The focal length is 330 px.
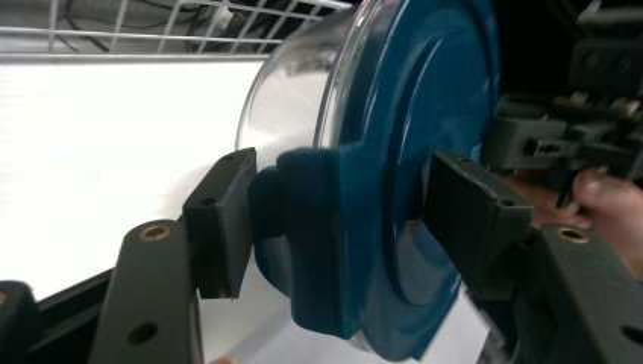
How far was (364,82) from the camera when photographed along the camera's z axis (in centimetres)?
8.8

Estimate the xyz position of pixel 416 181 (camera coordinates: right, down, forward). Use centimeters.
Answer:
(3.2, 0.0, 11.0)

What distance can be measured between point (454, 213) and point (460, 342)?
0.55m

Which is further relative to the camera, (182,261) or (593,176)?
(593,176)

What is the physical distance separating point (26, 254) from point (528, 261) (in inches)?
13.00

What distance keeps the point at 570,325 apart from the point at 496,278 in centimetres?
3.1

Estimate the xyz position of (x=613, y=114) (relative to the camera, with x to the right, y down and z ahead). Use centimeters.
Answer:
(17.0, -3.9, 19.0)

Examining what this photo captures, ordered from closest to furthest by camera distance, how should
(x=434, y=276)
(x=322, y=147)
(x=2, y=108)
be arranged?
(x=322, y=147)
(x=434, y=276)
(x=2, y=108)

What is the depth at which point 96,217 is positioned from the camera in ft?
0.96

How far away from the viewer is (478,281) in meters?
0.08

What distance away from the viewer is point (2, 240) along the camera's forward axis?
0.25 metres

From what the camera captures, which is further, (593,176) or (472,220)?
(593,176)

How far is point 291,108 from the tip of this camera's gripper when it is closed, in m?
0.04

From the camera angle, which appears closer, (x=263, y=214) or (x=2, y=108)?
(x=263, y=214)

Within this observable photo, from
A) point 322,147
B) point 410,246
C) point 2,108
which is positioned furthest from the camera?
point 2,108

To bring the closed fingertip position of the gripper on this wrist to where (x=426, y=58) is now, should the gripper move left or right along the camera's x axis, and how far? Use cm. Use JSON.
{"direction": "right", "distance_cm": 2.4}

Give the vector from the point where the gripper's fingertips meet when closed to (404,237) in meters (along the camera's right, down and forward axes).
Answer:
(0.018, 0.017, 0.001)

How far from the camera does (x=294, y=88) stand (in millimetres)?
122

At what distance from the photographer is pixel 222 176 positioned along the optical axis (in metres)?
0.09

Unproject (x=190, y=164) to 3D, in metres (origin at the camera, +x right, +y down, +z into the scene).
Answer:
(-0.150, -0.020, 0.376)

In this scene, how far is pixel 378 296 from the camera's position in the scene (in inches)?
4.18

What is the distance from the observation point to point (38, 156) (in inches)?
11.35

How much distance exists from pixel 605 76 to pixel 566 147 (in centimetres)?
8.0

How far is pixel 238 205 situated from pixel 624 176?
183 millimetres

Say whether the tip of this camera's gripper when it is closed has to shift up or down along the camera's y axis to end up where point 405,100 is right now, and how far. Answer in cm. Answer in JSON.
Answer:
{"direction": "up", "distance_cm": 2.6}

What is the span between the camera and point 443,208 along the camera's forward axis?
101 millimetres

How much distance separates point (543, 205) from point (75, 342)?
265 millimetres
